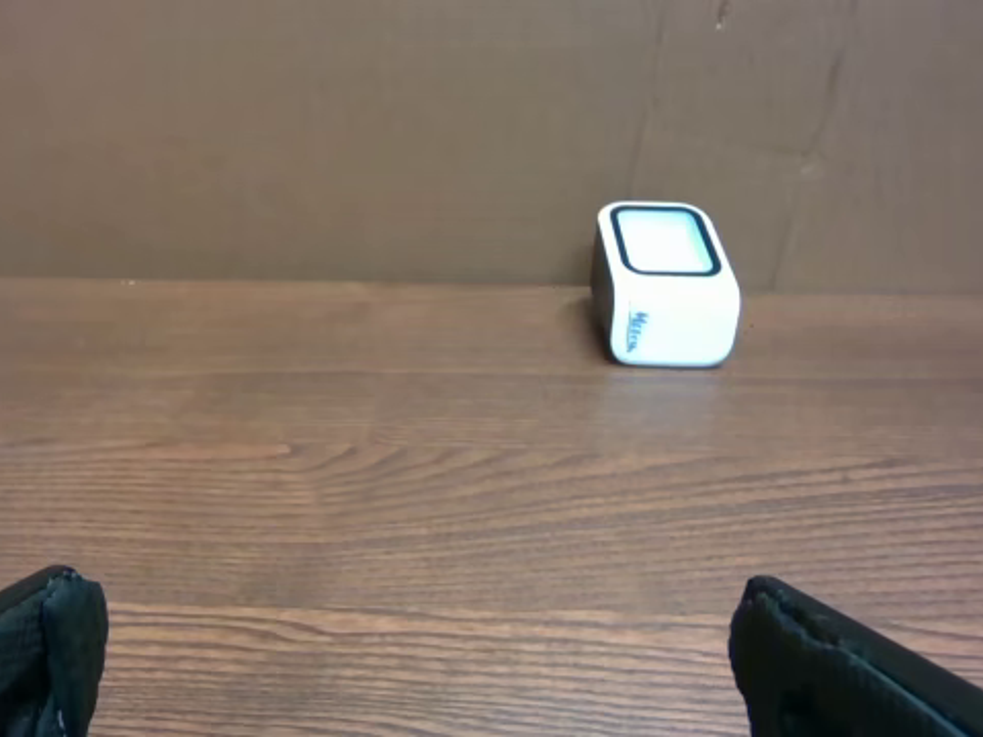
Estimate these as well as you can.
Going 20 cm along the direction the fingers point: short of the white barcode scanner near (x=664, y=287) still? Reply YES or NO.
YES

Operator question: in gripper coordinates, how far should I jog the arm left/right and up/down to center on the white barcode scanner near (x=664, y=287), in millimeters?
right 181 mm / down 82 mm

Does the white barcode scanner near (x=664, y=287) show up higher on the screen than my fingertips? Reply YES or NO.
YES

